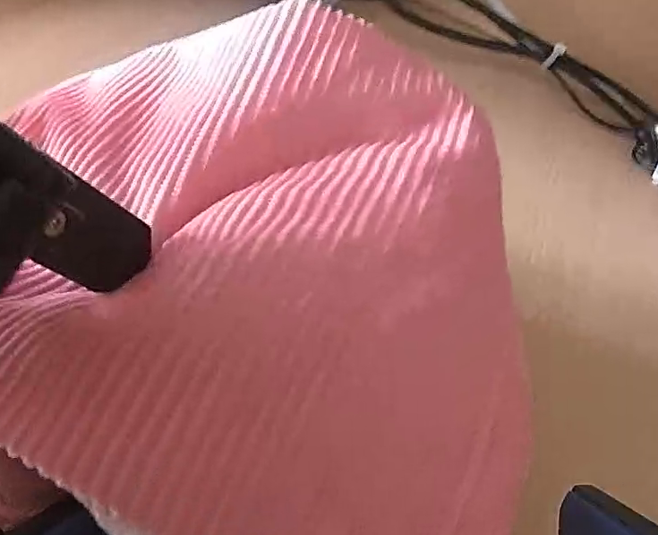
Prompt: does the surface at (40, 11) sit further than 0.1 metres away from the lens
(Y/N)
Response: Y

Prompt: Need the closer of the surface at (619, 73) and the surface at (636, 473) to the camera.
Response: the surface at (636, 473)

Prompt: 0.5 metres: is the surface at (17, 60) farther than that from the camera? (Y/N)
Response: N

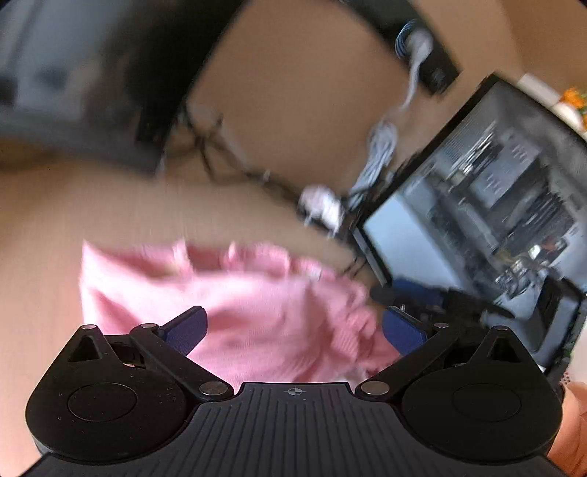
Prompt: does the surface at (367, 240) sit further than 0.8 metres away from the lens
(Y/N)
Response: N

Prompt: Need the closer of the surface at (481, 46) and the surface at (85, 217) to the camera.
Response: the surface at (85, 217)

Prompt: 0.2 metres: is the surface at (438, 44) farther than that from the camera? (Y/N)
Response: Y

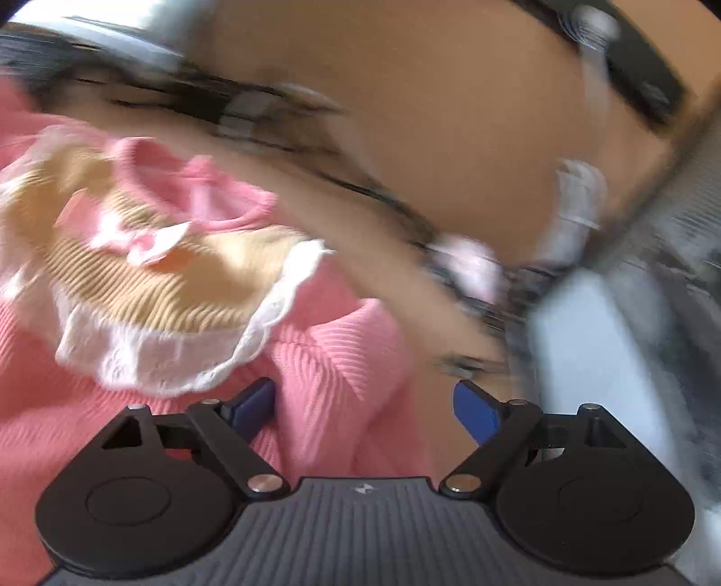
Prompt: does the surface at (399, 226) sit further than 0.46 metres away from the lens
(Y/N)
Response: N

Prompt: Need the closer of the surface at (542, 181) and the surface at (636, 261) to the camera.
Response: the surface at (636, 261)

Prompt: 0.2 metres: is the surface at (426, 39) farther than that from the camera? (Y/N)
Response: Y

